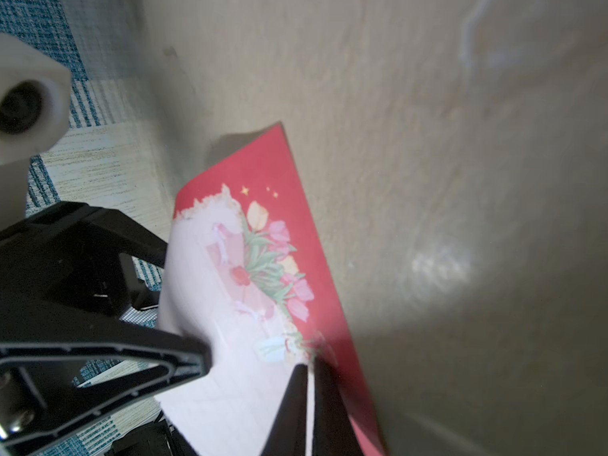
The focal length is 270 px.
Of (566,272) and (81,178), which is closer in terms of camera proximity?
(566,272)

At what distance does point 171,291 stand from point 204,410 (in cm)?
6.1

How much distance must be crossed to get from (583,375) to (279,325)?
82mm

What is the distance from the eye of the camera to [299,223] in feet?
0.25

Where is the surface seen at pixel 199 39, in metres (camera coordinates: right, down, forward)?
(-0.033, -0.056, 0.087)

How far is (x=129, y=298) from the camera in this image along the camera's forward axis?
0.16 meters

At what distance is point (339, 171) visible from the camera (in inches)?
2.34

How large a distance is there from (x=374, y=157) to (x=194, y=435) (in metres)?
0.17

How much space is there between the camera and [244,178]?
3.52 inches

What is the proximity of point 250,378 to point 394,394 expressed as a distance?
0.07 meters

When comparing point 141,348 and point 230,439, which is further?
point 230,439

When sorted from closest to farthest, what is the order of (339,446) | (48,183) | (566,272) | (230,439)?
(566,272) → (339,446) → (230,439) → (48,183)

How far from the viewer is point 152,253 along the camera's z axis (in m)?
0.15

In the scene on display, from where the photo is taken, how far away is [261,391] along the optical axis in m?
0.12

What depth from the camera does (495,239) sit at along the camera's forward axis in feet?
0.13

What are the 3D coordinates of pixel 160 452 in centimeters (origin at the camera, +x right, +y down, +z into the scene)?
(-19.4, 28.5, 37.3)

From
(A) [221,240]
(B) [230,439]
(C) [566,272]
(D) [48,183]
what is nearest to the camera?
(C) [566,272]

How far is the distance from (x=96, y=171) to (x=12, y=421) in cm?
52.9

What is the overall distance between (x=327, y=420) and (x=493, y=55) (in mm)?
77

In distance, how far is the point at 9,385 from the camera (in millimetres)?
103

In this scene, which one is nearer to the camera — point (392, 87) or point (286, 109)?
point (392, 87)

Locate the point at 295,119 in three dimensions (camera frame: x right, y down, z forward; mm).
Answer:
(-2, -24, 64)

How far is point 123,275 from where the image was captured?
157mm
